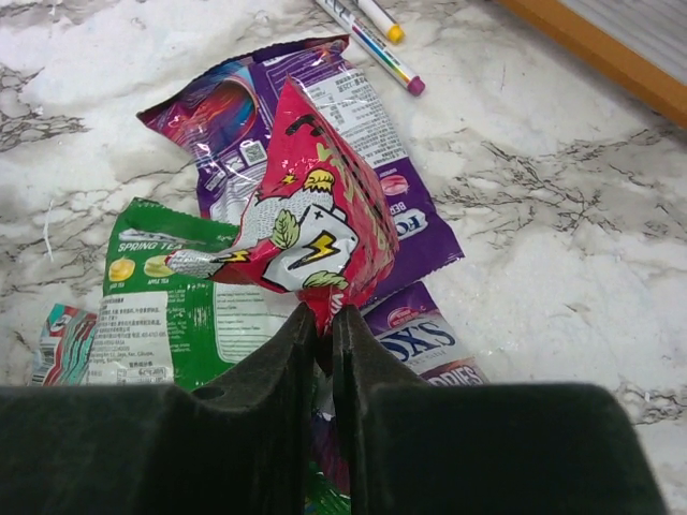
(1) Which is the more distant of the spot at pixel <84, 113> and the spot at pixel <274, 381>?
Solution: The spot at pixel <84, 113>
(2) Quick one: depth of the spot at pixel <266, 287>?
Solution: About 12.1 centimetres
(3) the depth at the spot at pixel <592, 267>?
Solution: About 24.9 centimetres
